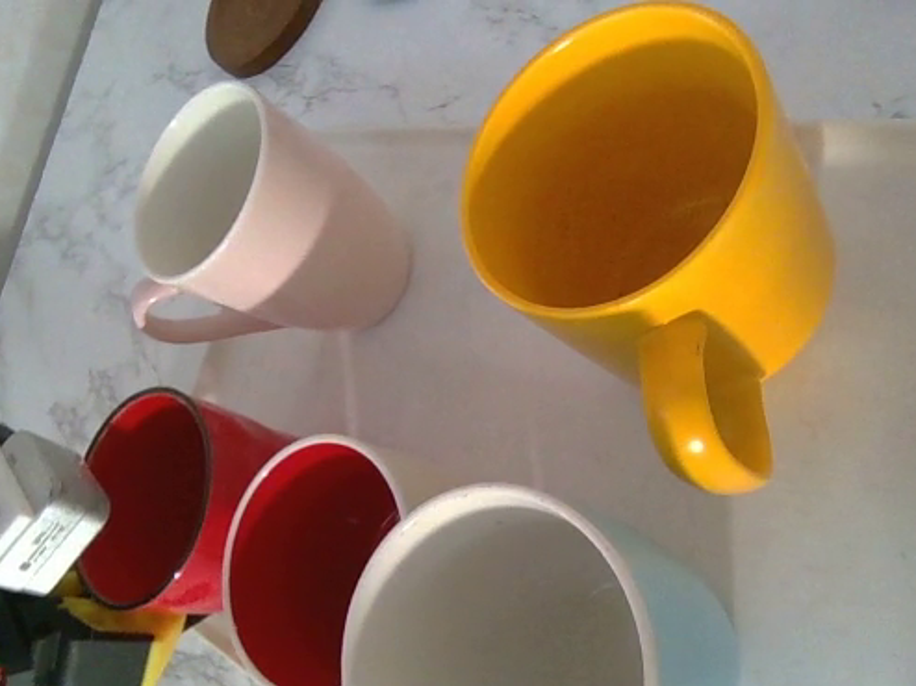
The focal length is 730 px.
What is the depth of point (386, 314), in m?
0.343
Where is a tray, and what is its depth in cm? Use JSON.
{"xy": [874, 573], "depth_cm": 20.9}
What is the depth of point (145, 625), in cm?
29.6
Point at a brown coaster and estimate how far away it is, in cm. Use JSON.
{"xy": [251, 36], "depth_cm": 45.4}
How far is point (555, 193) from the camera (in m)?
0.227
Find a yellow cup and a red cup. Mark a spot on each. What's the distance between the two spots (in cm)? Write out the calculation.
Yellow cup: at (644, 214), depth ≈ 25.7 cm
Red cup: at (173, 458), depth ≈ 31.6 cm
Difference across the image ≈ 20.7 cm
Depth difference = 31.6 − 25.7 = 5.9 cm
Straight-line distance = √(difference across the image² + depth difference²) = √(20.7² + 5.9²) = 21.5 cm
